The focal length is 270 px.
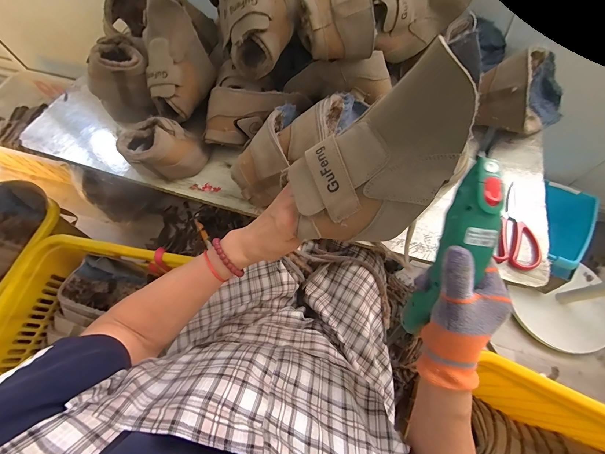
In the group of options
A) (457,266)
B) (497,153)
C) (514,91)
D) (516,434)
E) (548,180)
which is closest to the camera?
(457,266)

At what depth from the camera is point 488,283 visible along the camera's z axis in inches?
10.21

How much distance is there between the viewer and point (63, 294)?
2.367 feet

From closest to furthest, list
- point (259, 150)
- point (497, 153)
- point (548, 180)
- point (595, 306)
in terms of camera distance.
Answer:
point (259, 150) < point (497, 153) < point (595, 306) < point (548, 180)

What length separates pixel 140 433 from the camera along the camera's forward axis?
0.180m

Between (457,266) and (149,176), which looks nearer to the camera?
(457,266)

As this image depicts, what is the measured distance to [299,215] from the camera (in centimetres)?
31.2

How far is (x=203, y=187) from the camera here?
596mm

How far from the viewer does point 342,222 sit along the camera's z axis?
0.975 ft

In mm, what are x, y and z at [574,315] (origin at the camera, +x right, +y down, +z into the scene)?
(933, 302, 927)

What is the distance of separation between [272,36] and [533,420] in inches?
44.92

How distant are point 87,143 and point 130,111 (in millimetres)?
142

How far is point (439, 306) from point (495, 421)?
2.540 ft

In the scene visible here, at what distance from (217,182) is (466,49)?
505 mm

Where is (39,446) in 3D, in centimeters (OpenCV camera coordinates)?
(-15.0, 12.5, 15.4)

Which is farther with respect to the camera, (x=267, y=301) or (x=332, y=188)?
(x=267, y=301)

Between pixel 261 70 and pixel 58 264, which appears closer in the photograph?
pixel 261 70

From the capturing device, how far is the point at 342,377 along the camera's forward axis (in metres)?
0.336

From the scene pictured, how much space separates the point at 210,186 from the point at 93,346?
1.302 feet

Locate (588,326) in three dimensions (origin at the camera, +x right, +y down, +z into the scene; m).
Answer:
(0.965, 0.336, 0.913)

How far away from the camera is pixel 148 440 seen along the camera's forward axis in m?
0.177

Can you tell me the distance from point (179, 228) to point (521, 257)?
1.138 metres

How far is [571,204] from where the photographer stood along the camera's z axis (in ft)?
3.272
